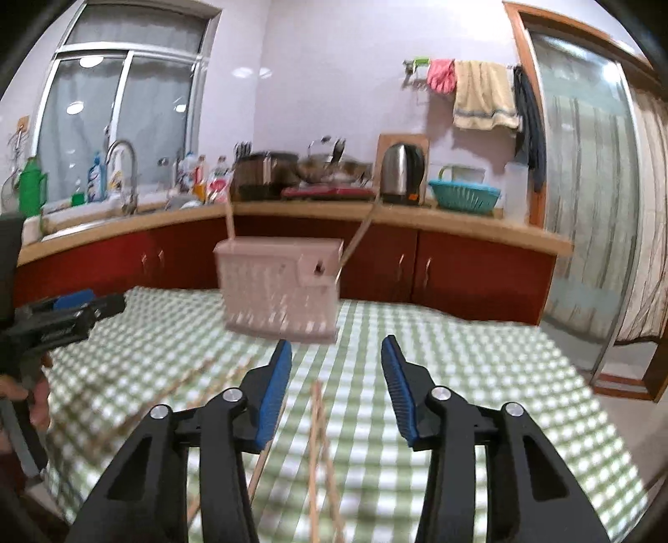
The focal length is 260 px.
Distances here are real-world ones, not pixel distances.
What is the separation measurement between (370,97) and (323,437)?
141.7cm

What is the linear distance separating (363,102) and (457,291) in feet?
3.608

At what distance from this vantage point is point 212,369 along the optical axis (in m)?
0.308

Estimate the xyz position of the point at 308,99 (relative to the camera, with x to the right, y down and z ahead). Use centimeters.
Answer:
(-16.3, -109.6, 125.0)

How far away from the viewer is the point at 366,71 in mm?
1029

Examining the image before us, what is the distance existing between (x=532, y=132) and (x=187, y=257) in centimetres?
143.2

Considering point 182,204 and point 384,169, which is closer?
point 384,169

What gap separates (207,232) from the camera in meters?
0.874

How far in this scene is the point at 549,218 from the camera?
3.136 ft

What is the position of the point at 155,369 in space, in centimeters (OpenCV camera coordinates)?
(-25.9, 12.6, 28.5)

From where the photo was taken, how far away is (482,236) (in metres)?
0.524

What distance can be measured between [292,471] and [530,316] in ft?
2.096

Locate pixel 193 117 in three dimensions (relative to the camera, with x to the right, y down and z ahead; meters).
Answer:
(-0.909, -1.049, 1.199)

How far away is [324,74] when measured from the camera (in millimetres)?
1150

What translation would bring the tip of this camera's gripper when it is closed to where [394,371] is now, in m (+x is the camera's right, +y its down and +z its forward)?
(0.022, -0.001, -0.033)

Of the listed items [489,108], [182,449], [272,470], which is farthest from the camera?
[489,108]

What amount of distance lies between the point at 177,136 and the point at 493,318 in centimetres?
189.2

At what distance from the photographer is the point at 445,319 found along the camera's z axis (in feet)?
1.543

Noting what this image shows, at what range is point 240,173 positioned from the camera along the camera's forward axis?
1035mm

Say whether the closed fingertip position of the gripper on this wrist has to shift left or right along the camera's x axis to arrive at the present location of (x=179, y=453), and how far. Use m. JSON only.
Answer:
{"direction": "left", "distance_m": 0.052}

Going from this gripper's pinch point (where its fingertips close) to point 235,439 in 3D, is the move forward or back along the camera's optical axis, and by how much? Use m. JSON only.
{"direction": "back", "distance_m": 0.067}

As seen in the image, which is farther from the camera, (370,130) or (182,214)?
(370,130)

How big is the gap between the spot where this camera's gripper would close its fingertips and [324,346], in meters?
0.260

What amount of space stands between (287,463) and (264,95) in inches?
77.26

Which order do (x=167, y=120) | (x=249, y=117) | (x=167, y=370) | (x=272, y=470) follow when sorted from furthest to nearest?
(x=249, y=117)
(x=167, y=120)
(x=167, y=370)
(x=272, y=470)

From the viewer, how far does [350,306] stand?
53.0 cm
